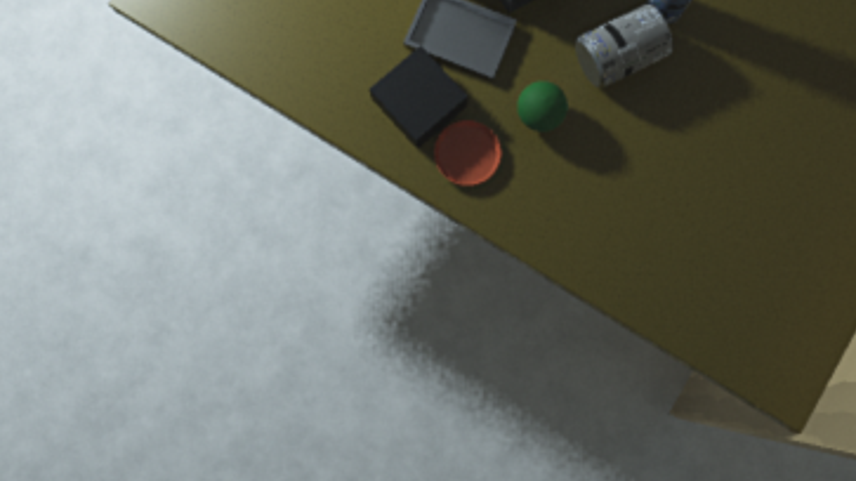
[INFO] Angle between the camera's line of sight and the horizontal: 82 degrees
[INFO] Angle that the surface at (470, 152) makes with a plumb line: 90 degrees
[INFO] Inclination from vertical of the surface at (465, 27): 90 degrees
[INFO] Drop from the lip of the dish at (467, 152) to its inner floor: 11mm
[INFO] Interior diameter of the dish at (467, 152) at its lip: 86mm
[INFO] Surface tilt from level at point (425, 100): 0 degrees
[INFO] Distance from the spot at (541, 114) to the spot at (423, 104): 154mm
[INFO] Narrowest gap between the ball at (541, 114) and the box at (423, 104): 66mm
